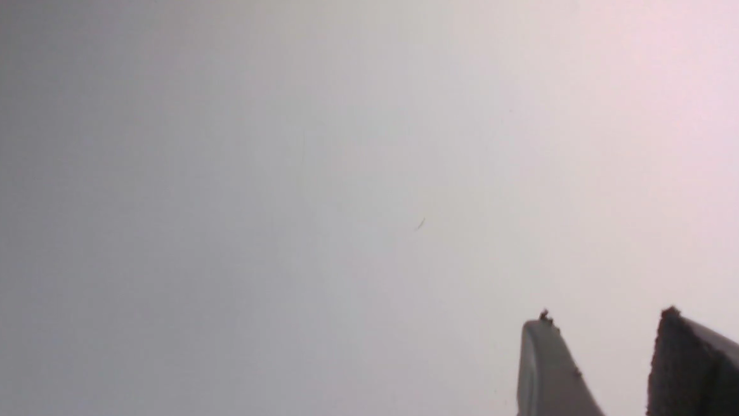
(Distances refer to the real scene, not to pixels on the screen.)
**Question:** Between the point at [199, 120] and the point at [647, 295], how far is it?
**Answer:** From the point at [647, 295] to the point at [199, 120] it is 24.1 inches.

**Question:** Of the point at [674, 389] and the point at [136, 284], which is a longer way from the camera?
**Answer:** Comparing the point at [674, 389] with the point at [136, 284], the object at greater depth is the point at [136, 284].

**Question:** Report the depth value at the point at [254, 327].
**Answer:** The depth of the point at [254, 327] is 29.8 inches.

